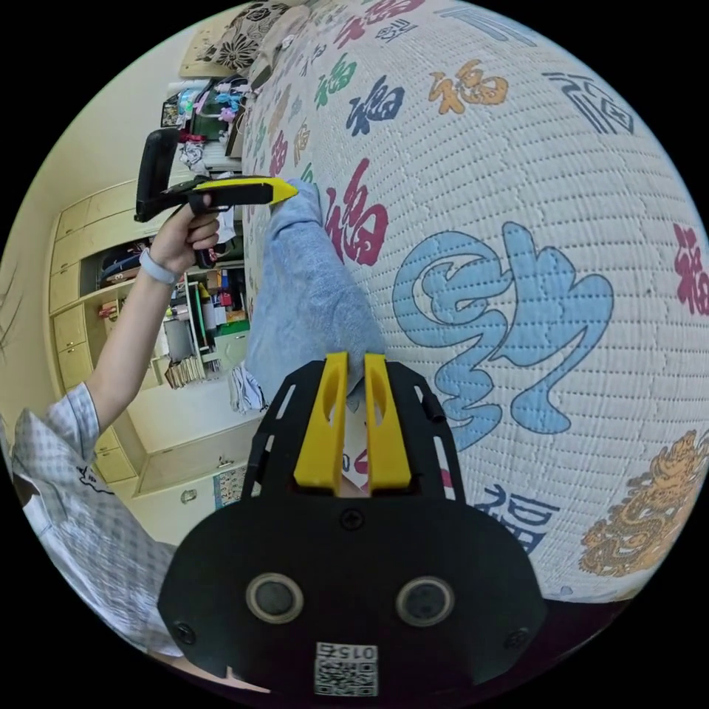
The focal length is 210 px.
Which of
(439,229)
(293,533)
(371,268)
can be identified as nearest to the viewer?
(293,533)

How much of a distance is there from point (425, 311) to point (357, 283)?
0.345 ft

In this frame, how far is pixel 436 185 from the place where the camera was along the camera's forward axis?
0.447ft

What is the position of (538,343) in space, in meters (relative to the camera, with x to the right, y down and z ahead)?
(0.129, -0.011, 0.115)

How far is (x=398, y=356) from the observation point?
0.762 ft

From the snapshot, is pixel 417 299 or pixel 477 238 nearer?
pixel 477 238

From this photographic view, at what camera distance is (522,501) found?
136 millimetres

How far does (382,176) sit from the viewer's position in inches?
6.78

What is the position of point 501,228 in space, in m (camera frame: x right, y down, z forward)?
(0.105, -0.094, 0.112)

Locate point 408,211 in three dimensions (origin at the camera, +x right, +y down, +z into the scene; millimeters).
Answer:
(50, -140, 167)

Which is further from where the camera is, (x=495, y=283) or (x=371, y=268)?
(x=371, y=268)

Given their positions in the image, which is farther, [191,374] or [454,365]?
[191,374]

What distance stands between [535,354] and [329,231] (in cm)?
29.5

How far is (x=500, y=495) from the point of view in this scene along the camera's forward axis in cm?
15.7

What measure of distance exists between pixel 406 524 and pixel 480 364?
0.150m

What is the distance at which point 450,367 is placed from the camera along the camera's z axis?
0.182 m

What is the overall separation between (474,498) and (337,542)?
229 mm

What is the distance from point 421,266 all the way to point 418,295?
0.027m

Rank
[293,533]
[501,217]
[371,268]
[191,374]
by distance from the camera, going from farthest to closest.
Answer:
[191,374] > [371,268] > [501,217] > [293,533]

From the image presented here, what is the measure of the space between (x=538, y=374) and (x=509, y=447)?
0.236 feet

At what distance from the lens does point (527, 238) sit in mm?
100

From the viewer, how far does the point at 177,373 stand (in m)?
2.195

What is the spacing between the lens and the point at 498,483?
0.158m
